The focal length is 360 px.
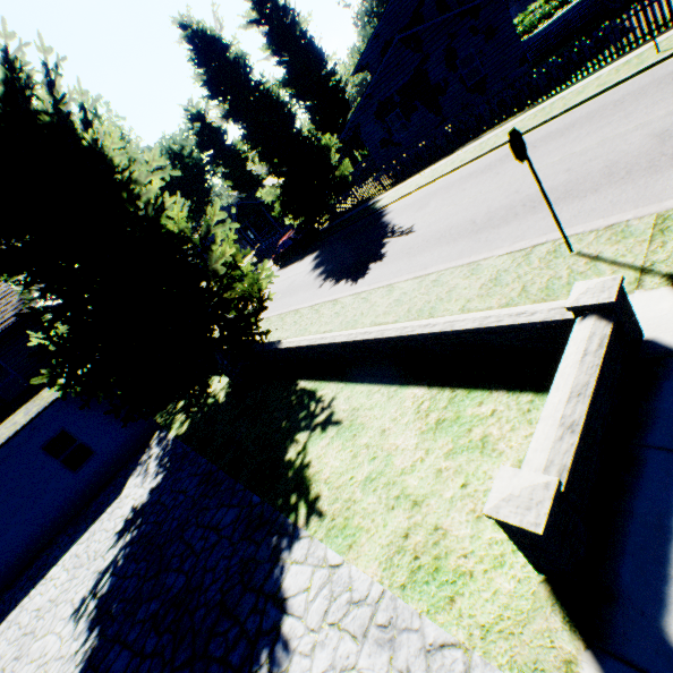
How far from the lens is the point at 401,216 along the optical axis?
1596cm

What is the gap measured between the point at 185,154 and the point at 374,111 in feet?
106

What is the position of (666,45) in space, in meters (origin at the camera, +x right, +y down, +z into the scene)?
(10.00, -8.82, 11.05)

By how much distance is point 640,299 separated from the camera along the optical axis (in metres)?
4.67

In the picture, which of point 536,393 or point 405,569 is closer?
point 405,569

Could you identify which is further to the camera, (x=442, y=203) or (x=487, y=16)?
(x=487, y=16)

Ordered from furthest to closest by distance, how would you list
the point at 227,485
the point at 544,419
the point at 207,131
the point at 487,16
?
the point at 207,131 → the point at 487,16 → the point at 227,485 → the point at 544,419

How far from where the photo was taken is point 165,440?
12.9 meters

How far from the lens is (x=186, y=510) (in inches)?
318

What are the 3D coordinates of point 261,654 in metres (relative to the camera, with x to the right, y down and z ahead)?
(-0.89, 3.74, 4.34)

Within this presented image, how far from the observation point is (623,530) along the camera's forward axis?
306cm

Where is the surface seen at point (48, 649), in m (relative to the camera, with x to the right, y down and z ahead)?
(-5.81, 6.30, 7.30)

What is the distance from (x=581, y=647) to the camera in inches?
107

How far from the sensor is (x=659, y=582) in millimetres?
2720

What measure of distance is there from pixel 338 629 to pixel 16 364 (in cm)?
1891

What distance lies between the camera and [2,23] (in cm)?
792

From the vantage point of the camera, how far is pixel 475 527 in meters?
3.92

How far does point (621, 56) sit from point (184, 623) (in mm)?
20768

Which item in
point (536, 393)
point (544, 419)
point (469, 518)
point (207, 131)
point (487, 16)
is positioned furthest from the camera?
point (207, 131)

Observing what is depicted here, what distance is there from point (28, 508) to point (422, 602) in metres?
14.6

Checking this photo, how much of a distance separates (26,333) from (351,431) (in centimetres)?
1759

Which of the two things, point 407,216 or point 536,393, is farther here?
point 407,216

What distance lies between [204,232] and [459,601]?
9.81m
